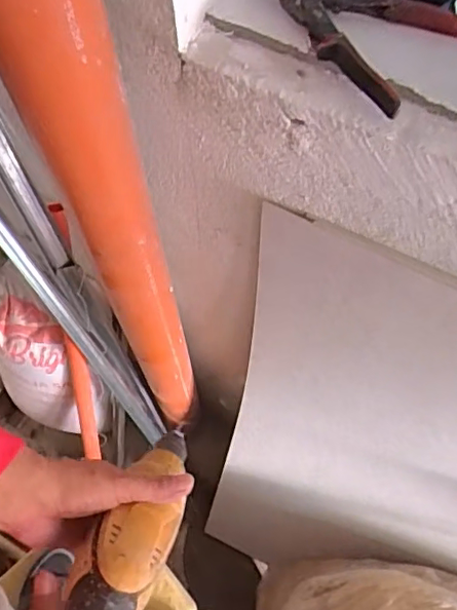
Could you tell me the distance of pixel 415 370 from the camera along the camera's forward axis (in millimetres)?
820

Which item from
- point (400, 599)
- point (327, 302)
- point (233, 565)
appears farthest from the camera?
point (233, 565)

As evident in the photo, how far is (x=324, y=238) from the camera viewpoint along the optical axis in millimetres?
705

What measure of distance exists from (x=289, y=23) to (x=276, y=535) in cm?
127.1

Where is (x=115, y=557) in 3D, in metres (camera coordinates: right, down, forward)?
(-0.079, 0.175, 0.390)

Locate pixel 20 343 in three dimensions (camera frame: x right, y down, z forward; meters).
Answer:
(-0.477, 0.088, 1.291)

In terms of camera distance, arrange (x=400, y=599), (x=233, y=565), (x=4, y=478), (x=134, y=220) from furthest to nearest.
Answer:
(x=233, y=565) → (x=400, y=599) → (x=134, y=220) → (x=4, y=478)

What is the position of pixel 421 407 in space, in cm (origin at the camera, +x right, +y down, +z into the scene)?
(30.4, 16.2, 90.9)

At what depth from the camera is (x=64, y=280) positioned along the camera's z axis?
1127 mm

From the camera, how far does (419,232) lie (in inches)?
24.50

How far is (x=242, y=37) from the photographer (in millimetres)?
585

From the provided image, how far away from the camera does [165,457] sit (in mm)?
493

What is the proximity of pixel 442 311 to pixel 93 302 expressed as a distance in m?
0.746

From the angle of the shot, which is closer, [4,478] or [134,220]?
[4,478]

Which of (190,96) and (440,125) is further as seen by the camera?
(190,96)

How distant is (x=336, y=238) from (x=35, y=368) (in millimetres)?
901

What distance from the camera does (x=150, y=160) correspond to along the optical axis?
771mm

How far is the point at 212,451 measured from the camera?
165.2 centimetres

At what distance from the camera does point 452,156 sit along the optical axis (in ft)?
1.722

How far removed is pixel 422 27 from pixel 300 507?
1.115 metres

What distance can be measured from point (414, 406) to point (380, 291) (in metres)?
0.294

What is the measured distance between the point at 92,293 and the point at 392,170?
2.533 ft
